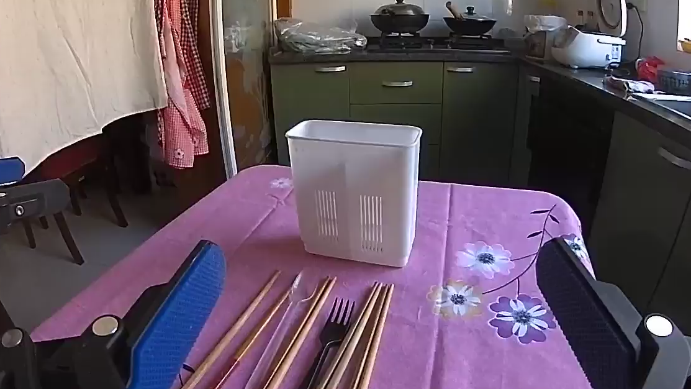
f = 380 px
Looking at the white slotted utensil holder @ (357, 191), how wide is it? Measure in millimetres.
144 millimetres
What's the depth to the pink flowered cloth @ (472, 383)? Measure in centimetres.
27 centimetres
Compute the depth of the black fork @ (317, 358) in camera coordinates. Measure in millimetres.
303 millimetres
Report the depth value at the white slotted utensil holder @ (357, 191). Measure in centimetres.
41 centimetres
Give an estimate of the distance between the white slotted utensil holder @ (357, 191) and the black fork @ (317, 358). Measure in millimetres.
182 millimetres
